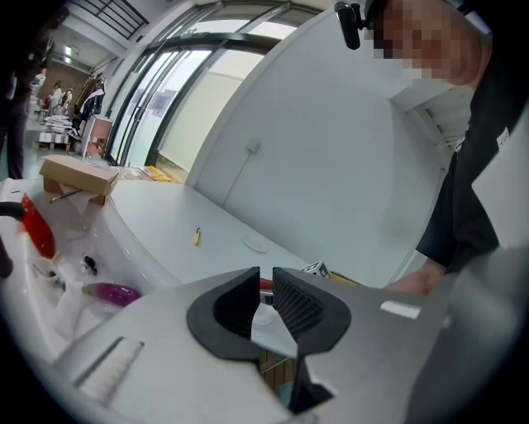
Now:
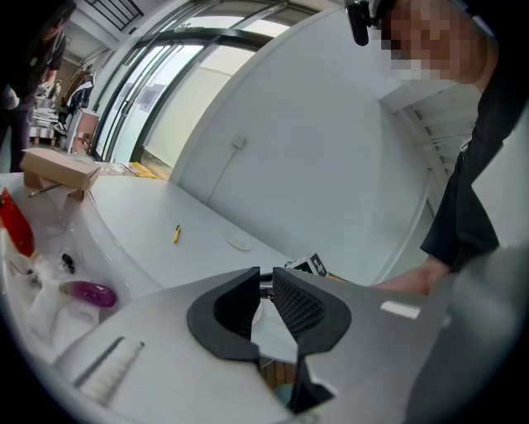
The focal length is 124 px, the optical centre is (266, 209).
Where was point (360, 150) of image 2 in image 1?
[374, 151]
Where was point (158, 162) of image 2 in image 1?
[172, 165]
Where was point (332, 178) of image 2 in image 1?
[346, 180]
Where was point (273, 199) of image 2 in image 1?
[287, 201]
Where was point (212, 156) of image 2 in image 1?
[227, 160]
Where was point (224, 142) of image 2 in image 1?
[238, 146]
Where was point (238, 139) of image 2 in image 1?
[252, 143]
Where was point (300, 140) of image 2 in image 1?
[313, 142]
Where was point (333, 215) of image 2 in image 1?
[347, 217]
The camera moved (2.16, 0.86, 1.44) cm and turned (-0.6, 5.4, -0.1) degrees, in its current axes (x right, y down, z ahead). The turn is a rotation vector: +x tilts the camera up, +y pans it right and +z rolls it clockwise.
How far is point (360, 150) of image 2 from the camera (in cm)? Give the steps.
Match in image 1: (374, 151)
Lens distortion: too large to triangulate
Depth: about 81.1 cm
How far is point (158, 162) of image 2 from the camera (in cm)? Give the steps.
Match in image 1: (172, 165)
Lens distortion: too large to triangulate
Depth: about 111.6 cm
